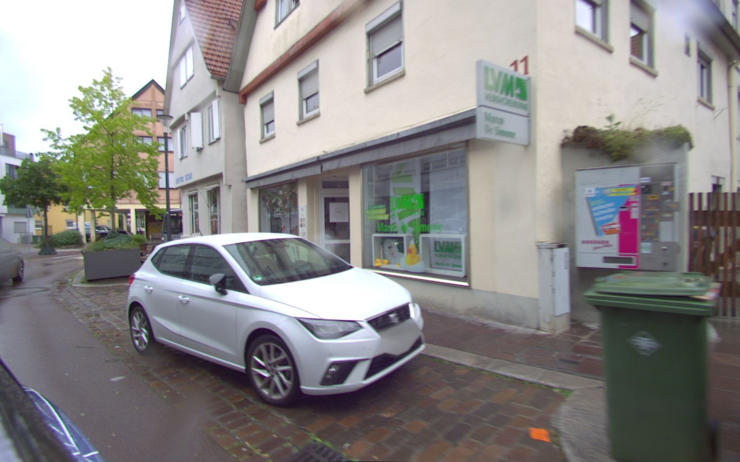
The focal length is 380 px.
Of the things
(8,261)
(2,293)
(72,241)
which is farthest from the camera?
(72,241)

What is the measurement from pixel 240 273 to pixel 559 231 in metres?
4.58

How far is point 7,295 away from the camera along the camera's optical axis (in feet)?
32.3

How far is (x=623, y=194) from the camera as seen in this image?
456 centimetres

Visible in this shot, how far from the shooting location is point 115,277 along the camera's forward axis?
475 inches

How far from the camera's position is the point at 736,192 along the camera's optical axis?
4.69 m

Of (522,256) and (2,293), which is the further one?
(2,293)

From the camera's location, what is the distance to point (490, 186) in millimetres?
5383

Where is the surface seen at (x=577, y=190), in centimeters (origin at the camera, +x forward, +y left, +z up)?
(509, -282, 50)

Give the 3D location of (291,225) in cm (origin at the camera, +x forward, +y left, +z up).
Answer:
(1336, 251, 15)

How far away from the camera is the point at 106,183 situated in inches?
475

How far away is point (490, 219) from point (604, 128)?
5.77 feet

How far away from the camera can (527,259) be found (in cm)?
496

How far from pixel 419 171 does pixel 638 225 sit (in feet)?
11.8

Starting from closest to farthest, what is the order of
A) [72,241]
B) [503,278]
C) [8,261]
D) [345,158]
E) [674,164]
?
[674,164]
[503,278]
[345,158]
[8,261]
[72,241]

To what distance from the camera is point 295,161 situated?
33.8ft

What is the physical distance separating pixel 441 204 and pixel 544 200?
2.15 metres

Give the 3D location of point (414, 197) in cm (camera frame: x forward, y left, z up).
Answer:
(665, -87, 55)

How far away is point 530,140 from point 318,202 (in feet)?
20.0

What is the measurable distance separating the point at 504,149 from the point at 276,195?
7.84 metres

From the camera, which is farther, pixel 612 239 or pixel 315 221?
pixel 315 221

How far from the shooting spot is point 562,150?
5094 millimetres
